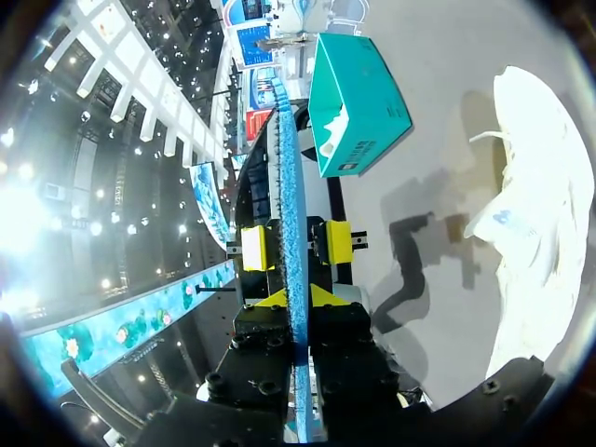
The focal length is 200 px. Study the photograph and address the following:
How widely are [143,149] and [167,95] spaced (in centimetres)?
218.9

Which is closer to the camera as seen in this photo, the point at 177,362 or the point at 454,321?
the point at 454,321

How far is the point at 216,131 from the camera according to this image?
694.3cm

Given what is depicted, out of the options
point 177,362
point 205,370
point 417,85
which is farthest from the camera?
point 205,370

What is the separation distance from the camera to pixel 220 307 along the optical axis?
244.30 inches

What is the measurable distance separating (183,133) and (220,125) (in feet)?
5.264

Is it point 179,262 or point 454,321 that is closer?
point 454,321

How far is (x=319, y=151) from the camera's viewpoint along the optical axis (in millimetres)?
663

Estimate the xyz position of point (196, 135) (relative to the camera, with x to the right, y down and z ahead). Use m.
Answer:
(-4.083, -3.039, 6.392)

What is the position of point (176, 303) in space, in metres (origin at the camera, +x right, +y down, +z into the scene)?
(-4.085, 2.885, 5.001)

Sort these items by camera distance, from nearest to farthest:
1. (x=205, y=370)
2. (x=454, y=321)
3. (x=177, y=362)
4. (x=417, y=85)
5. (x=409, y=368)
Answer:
(x=454, y=321), (x=417, y=85), (x=409, y=368), (x=177, y=362), (x=205, y=370)

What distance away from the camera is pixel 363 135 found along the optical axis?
36.3 centimetres

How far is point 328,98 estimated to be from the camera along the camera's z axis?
24.61 inches

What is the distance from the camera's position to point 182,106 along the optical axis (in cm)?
552.7

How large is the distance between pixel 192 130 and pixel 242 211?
580.5cm

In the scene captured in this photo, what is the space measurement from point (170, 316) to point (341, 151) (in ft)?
22.448

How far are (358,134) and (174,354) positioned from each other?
24.835ft

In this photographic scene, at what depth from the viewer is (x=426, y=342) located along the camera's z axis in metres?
0.302

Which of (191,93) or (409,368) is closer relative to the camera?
(409,368)

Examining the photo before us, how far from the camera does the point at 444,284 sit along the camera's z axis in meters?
0.274

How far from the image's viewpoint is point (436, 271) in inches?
11.91

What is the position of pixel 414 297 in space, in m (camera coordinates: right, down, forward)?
(0.262, 0.193, 0.375)

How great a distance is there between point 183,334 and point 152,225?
3833 mm
